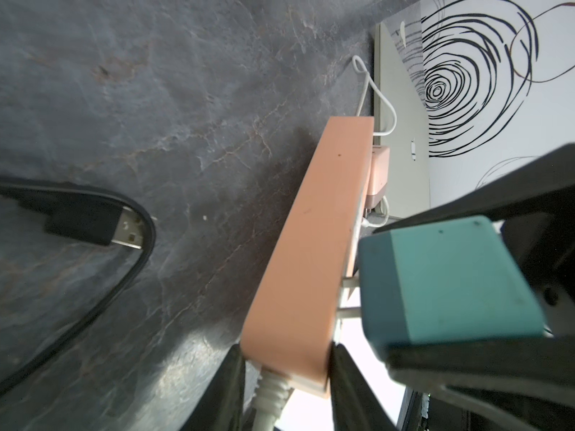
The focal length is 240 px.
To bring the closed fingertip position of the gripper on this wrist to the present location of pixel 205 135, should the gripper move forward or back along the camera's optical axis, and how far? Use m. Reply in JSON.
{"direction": "forward", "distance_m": 0.019}

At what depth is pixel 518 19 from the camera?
1.637ft

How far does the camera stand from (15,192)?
6.6 centimetres

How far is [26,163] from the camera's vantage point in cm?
6.8

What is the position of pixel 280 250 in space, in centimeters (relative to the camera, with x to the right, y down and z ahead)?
(-0.3, 1.4, 10.4)

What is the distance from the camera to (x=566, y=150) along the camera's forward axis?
8.5 cm

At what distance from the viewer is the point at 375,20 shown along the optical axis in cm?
30.2

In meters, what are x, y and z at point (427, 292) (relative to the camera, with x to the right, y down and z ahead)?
(0.043, 0.022, 0.075)

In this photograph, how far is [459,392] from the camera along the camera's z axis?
7.3 cm

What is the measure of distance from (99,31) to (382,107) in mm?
269

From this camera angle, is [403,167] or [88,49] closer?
[88,49]

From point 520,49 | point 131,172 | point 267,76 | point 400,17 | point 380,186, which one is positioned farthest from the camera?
point 520,49

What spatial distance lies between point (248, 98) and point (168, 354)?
0.124m

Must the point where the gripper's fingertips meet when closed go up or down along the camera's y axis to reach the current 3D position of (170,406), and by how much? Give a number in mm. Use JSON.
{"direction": "down", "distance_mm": 22}

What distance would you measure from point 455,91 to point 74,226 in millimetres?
743

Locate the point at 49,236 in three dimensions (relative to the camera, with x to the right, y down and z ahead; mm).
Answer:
(-72, 6, 72)

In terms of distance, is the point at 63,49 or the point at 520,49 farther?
the point at 520,49

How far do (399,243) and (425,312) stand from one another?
26 mm

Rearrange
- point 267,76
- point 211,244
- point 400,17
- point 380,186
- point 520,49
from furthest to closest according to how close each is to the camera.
point 520,49 > point 400,17 > point 380,186 > point 267,76 > point 211,244

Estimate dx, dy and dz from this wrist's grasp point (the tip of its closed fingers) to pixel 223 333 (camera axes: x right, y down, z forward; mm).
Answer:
(-31, 3, 24)

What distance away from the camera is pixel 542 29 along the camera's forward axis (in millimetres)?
482

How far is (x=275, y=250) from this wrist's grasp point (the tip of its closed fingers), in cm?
3.8

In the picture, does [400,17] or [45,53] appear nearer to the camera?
[45,53]

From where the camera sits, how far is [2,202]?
0.212ft

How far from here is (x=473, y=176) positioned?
23.22 inches

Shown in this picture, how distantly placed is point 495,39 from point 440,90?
0.122 metres

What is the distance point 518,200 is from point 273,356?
99 mm
